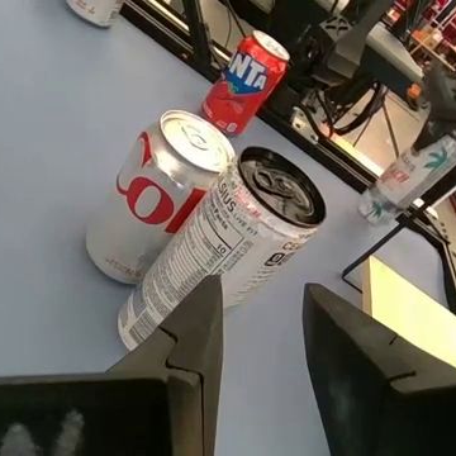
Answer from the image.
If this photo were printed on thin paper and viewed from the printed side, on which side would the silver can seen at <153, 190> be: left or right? Left.
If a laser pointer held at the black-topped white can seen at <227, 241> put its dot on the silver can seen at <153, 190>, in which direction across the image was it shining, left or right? Left.
